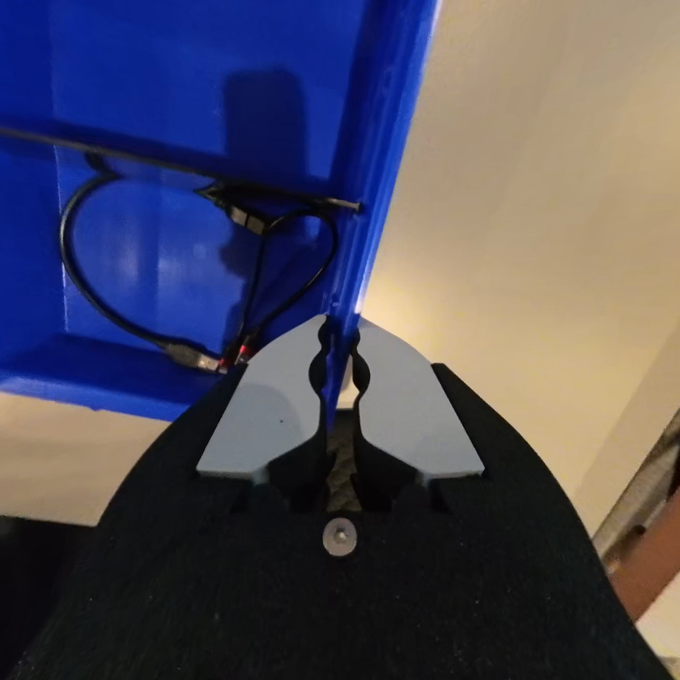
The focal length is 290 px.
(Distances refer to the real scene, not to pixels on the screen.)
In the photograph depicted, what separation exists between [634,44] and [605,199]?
0.09 meters

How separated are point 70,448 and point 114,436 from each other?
4.1cm

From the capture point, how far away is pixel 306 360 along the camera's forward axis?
0.313ft

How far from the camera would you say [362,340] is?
0.11 metres

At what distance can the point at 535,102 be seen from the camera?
0.602ft

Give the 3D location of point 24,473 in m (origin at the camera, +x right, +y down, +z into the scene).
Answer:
(-0.281, 0.119, 0.254)

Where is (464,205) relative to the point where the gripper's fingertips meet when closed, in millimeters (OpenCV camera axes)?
(88, -85, 58)

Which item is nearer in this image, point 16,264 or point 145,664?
point 145,664

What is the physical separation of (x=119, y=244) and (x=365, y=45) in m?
0.20

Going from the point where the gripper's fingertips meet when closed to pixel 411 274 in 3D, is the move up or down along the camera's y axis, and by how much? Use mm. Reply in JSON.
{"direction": "up", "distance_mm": 39}

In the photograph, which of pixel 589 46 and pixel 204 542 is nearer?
pixel 204 542

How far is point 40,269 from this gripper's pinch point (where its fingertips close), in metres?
0.21

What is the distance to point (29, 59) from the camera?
159 mm

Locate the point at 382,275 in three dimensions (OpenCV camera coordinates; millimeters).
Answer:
(32, -49, 214)

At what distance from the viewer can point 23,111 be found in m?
0.16

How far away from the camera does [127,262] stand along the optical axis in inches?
7.97

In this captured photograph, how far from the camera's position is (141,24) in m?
0.16

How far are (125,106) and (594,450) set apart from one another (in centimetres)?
46.0

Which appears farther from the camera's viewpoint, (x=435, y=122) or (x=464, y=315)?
(x=464, y=315)

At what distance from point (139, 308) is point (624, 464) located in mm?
458

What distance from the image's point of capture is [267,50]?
0.17m

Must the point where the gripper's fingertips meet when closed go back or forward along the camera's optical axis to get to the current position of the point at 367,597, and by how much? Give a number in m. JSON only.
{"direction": "back", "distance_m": 0.101}

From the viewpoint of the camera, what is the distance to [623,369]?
0.812ft

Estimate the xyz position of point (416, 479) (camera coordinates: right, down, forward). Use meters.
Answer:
(0.017, 0.030, 0.062)

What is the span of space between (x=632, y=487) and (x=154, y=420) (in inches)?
18.33

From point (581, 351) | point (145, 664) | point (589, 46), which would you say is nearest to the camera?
point (145, 664)

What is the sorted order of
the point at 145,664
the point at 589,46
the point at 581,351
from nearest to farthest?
the point at 145,664
the point at 589,46
the point at 581,351
